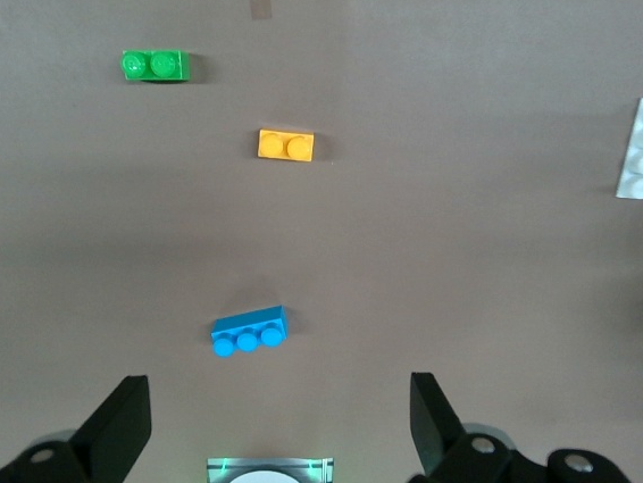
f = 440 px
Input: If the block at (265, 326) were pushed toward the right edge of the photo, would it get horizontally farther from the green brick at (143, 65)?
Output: Yes.
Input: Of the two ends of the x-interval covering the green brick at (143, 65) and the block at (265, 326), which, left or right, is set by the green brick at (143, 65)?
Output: Left.
